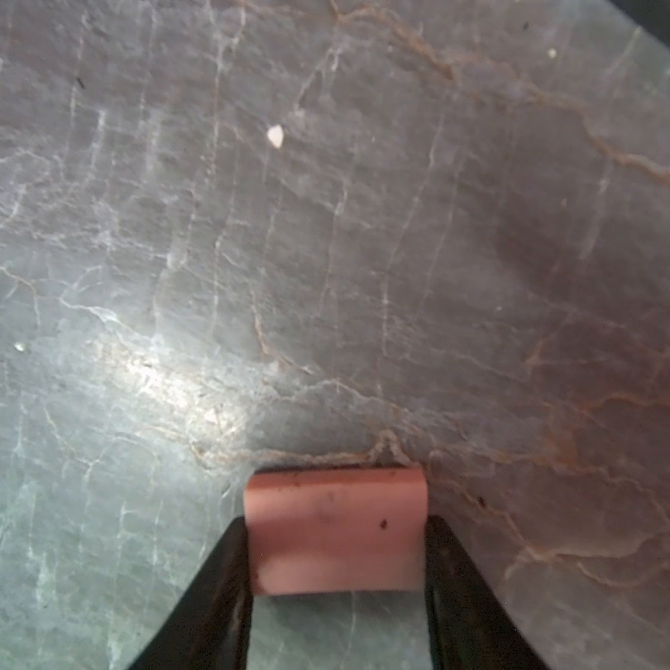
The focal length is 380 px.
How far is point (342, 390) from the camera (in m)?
0.097
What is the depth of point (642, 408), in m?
0.098
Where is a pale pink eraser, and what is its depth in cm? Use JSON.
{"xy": [333, 524], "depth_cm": 9.0}
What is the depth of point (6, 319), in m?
0.095
